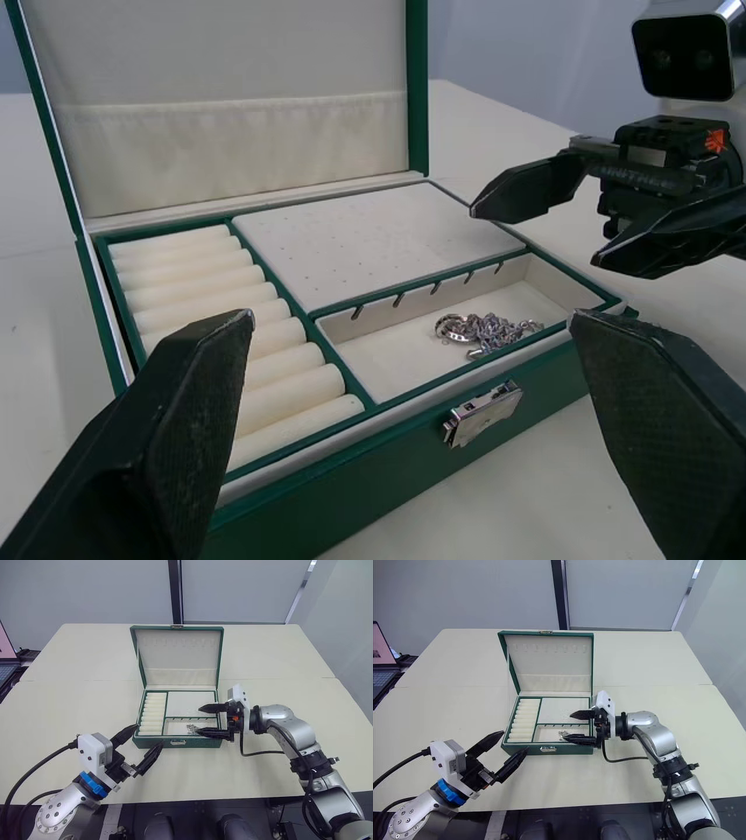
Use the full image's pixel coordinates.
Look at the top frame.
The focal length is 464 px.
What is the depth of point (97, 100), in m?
0.224
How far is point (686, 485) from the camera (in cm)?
6.6
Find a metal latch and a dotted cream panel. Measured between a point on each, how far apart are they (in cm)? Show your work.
Metal latch: pixel (481, 411), depth ≈ 16.5 cm
Dotted cream panel: pixel (373, 239), depth ≈ 25.6 cm
Difference across the image ≈ 7.9 cm
Depth difference = 25.6 - 16.5 = 9.1 cm
Total distance = √(difference across the image² + depth difference²) = √(7.9² + 9.1²) = 12.1 cm
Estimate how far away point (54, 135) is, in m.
0.213
